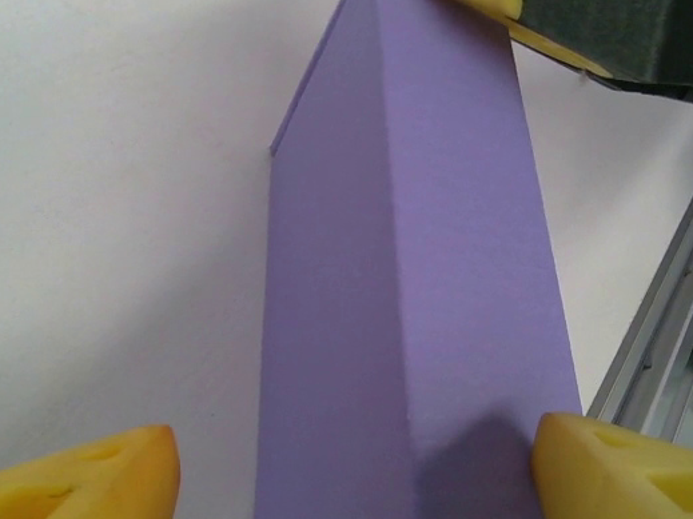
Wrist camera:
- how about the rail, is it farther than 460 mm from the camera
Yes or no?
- no
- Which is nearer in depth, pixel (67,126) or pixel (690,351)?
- Pixel (67,126) is nearer.
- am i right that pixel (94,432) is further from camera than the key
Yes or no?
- I can't answer that: there isn't a key in the photo.
